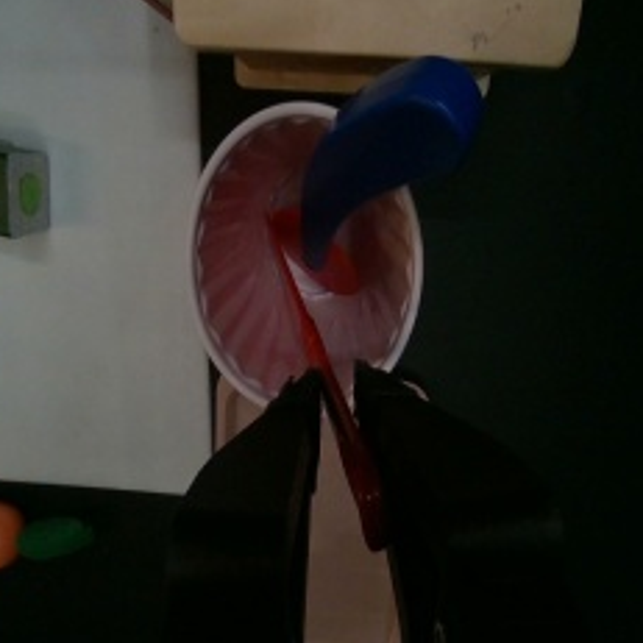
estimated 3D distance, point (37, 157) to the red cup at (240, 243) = 150 millimeters
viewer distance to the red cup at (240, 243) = 231 millimeters
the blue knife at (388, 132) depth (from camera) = 128 millimeters
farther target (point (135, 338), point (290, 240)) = point (135, 338)
